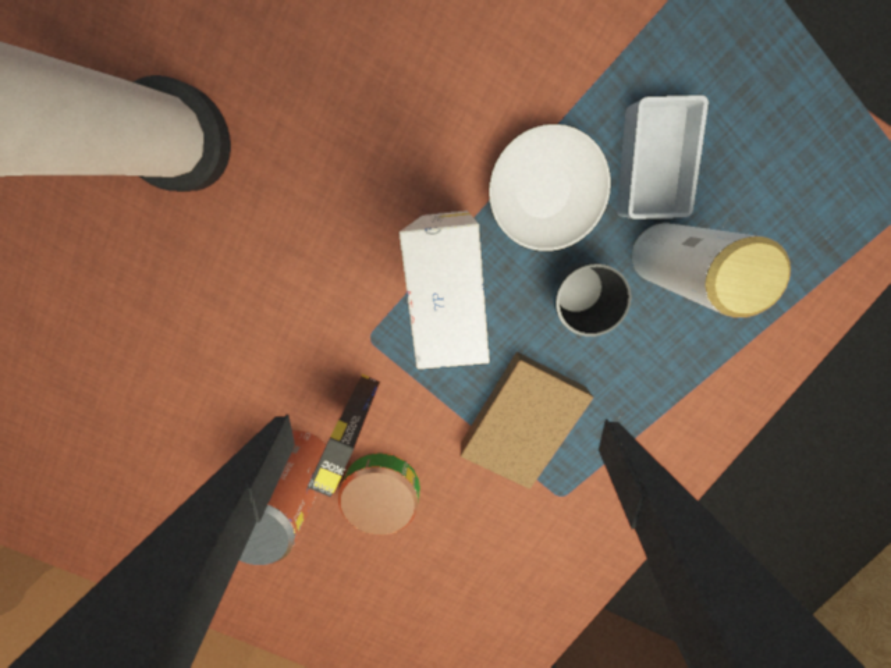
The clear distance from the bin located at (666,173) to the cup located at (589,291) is 4.4 centimeters.
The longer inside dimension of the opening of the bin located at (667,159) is 8.6 centimeters.
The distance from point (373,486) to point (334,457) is 13.2 centimeters.
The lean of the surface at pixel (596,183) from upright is 39°.
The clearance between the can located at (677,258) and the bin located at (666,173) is 0.7 centimeters.
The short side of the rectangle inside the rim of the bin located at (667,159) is 4.8 centimeters.
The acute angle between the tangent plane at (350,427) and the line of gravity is 0°.
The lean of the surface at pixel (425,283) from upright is 90°.
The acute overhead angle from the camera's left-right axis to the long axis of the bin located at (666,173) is 88°.
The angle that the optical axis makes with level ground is 72°.
